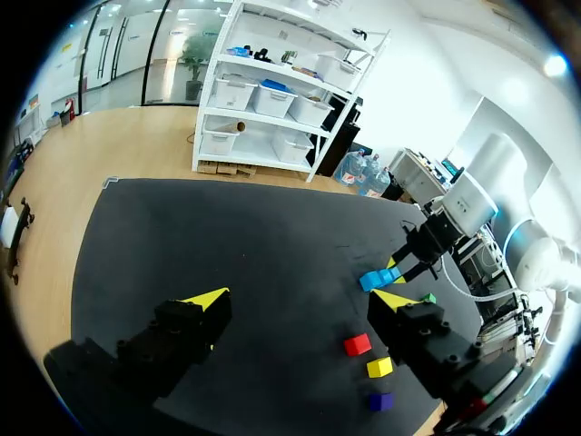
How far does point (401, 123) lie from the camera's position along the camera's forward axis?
84.37 inches

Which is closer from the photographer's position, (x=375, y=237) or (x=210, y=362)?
(x=210, y=362)

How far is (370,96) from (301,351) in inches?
97.91

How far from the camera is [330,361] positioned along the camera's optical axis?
0.24 m

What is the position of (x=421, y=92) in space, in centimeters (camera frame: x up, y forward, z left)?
(179.4, 177.2, -169.3)

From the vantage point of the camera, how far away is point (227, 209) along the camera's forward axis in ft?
1.18

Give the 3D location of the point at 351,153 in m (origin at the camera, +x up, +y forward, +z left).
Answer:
(0.765, 1.999, -0.592)

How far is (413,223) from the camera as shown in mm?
685

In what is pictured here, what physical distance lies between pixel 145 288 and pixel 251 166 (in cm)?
155.8

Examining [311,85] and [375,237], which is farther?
[311,85]

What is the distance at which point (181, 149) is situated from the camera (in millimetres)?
1510

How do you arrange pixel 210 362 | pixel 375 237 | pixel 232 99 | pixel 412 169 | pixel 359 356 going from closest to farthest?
pixel 210 362 → pixel 359 356 → pixel 375 237 → pixel 232 99 → pixel 412 169

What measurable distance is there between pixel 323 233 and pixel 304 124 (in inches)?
51.22

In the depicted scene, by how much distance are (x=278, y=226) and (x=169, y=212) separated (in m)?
0.22

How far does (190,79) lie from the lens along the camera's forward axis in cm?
189.5

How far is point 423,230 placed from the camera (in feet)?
0.97

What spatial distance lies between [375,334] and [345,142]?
6.104ft

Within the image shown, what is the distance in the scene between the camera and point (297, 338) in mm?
248

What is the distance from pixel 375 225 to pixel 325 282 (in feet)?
0.94

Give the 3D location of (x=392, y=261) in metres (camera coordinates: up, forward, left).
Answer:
(-0.089, 0.392, -0.212)

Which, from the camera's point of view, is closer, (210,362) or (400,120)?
(210,362)

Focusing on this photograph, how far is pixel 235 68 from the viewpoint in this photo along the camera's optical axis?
1188 mm

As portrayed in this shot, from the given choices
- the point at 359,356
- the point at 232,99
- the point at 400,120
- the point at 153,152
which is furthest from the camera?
the point at 400,120
